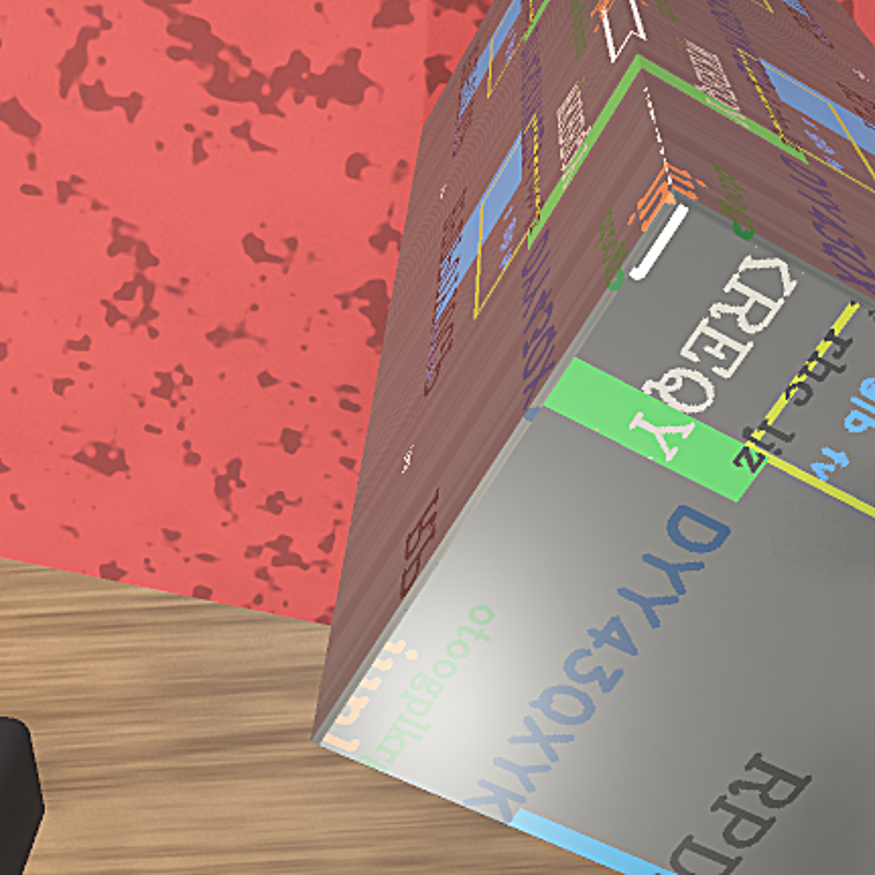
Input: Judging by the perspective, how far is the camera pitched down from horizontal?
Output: around 60 deg
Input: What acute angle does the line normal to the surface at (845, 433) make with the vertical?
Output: around 0 deg
